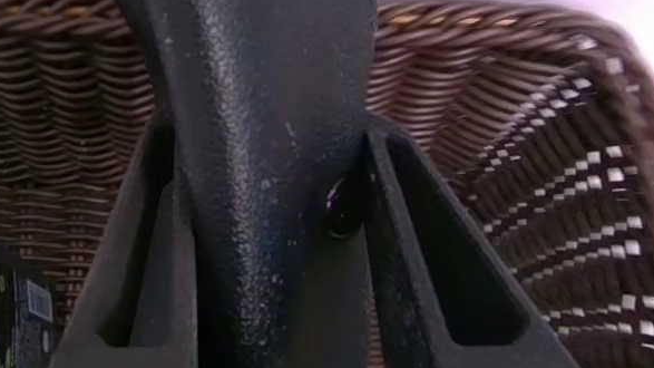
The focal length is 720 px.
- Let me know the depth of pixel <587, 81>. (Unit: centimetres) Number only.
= 24.5
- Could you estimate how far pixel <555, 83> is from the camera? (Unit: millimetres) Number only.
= 251
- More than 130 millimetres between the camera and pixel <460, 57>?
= yep
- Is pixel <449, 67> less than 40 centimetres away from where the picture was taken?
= yep
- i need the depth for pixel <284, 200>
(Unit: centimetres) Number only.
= 9.8
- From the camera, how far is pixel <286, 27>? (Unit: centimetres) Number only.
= 9.2
